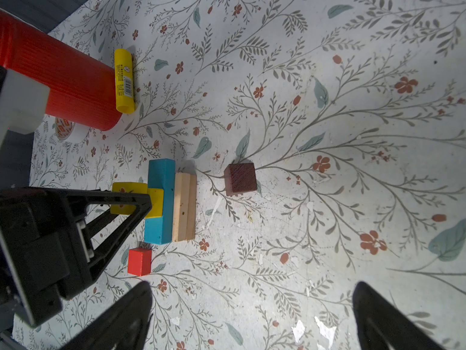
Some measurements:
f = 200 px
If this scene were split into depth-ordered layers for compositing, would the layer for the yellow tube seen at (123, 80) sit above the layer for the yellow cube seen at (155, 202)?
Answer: No
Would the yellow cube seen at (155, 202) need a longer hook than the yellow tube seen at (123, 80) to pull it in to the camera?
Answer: No
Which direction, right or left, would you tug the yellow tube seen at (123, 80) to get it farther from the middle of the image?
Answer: Left
